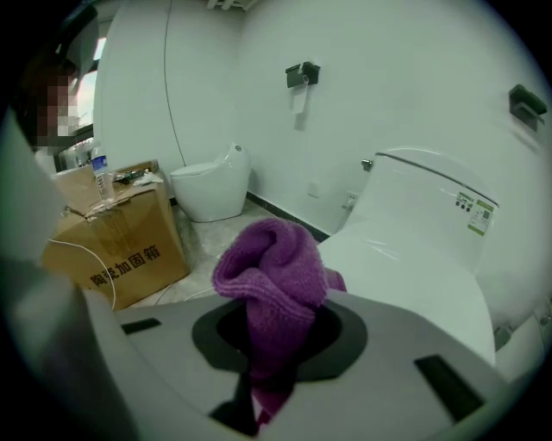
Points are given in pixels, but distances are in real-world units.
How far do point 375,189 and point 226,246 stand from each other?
82.8 cm

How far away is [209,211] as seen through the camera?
972mm

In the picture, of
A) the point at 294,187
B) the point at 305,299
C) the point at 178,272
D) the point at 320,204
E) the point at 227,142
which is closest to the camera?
the point at 305,299

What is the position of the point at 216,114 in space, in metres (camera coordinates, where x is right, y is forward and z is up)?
(-0.667, 1.108, 1.146)

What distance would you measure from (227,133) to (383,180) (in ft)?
5.188

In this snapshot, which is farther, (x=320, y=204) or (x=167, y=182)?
(x=167, y=182)

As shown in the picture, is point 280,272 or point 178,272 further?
point 178,272

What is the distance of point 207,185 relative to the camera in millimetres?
861

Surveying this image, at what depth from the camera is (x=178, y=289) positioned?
0.511 metres

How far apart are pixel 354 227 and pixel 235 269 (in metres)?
0.351

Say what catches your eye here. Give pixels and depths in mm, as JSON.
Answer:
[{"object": "purple cloth", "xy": [274, 263], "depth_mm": 76}]

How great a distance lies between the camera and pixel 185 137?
41.79 inches

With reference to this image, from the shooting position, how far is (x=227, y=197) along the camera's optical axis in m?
0.985

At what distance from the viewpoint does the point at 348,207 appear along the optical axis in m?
0.658

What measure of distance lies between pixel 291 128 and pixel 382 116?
56.0 centimetres

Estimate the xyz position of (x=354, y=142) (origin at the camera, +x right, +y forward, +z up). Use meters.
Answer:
(0.376, 0.539, 0.382)

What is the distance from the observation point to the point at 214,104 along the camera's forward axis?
1.039 metres

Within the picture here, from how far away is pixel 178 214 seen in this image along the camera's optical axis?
1.086 m
